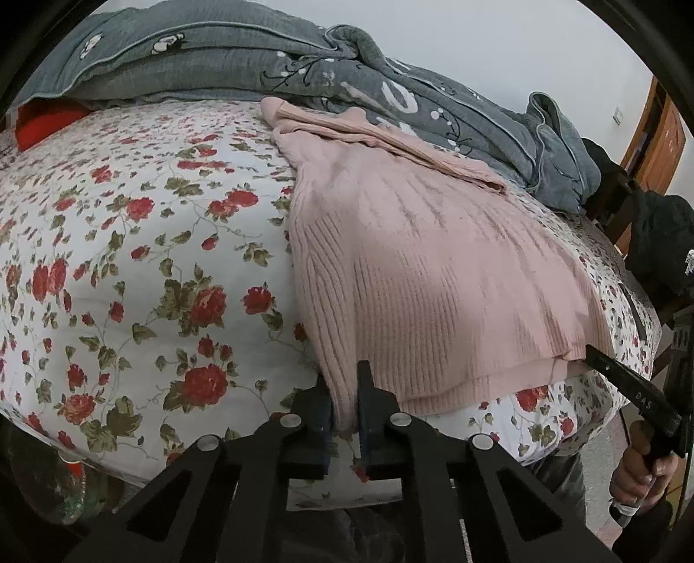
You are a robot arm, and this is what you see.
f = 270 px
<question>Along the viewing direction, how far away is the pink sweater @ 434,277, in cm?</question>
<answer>14.4 cm</answer>
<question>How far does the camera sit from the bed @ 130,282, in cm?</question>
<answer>10.3 cm</answer>
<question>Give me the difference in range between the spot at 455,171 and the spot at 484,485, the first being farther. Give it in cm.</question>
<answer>26.8 cm</answer>
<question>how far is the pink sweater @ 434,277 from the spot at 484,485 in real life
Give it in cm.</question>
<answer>11.4 cm</answer>
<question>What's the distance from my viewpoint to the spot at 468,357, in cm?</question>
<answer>13.7 cm</answer>
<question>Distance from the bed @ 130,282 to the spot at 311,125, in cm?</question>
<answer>25.5 cm</answer>
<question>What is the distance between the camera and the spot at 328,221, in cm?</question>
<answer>13.2 cm</answer>
